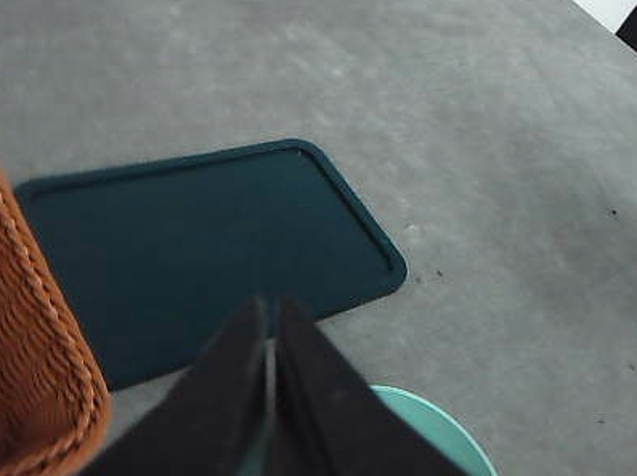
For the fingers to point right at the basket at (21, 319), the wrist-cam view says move down.
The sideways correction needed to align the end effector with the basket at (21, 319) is 13.2 centimetres to the left.
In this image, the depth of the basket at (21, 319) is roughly 38.2 centimetres.
